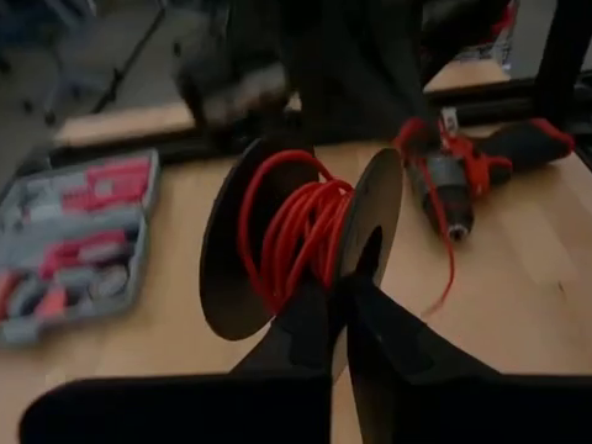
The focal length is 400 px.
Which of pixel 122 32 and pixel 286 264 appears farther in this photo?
pixel 122 32

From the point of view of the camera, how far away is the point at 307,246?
0.10 meters

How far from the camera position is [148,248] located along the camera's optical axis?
445 mm

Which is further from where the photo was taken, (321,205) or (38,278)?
(38,278)

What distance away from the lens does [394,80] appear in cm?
18.1

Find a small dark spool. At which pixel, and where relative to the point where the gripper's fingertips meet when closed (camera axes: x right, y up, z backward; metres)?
(301, 234), offset (-0.011, 0.017, 0.001)

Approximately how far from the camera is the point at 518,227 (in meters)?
0.38

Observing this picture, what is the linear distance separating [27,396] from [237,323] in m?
0.33

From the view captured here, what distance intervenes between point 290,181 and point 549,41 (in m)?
0.48

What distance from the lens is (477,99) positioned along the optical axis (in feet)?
1.75

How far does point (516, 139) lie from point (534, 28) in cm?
241.1

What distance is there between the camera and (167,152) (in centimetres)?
56.0

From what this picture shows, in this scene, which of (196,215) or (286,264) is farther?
(196,215)

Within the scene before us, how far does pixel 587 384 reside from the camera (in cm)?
3.5

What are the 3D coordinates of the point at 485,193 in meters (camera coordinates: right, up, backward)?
(0.198, 0.030, -0.412)

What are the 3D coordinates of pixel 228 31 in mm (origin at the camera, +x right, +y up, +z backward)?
(-32, 91, -192)

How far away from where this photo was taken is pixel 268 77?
20.4 cm
